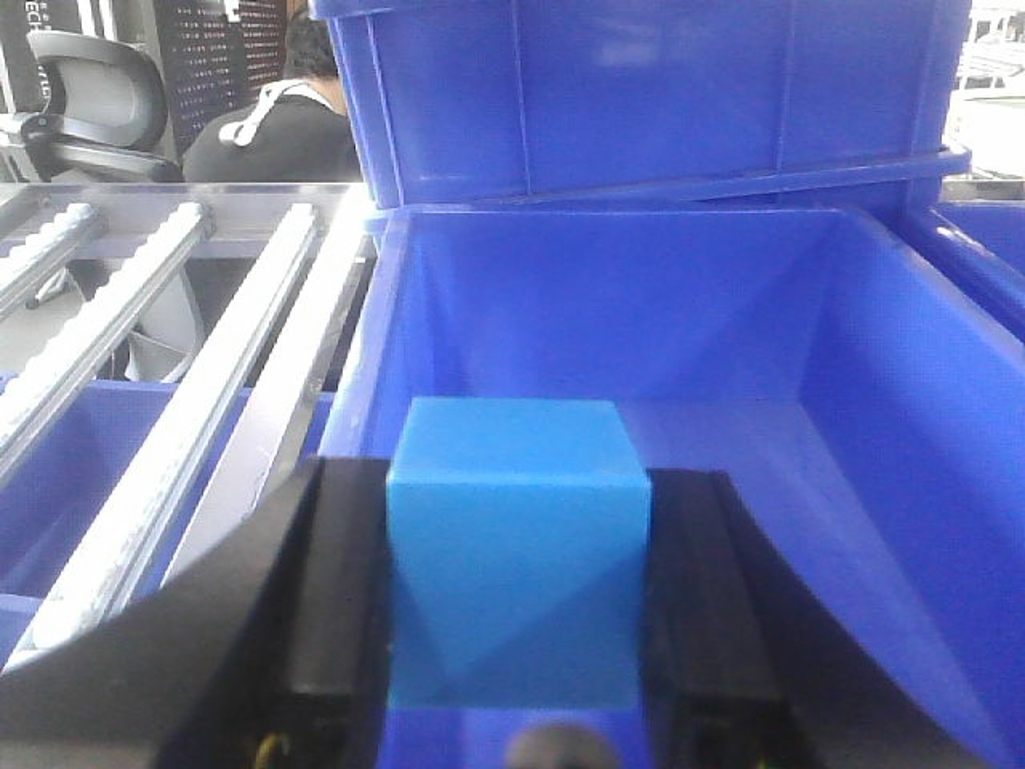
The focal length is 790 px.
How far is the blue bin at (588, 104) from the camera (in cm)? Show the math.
True span: about 43.0 cm
Opposite edges: (349, 104), (945, 104)
Span in pixels = 945 - 349 = 596 px
Depth = focal length * true span / span in pixels = 790 * 43.0 / 596 = 57.0 cm
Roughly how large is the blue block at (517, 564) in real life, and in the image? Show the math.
True span: about 4.4 cm
Opposite edges: (516, 705), (520, 399)
Span in pixels = sqrt((520 - 516)^2 + (705 - 399)^2) = 306 px
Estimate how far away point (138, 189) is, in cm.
105.1
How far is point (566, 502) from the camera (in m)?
0.101
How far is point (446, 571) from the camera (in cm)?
10.5
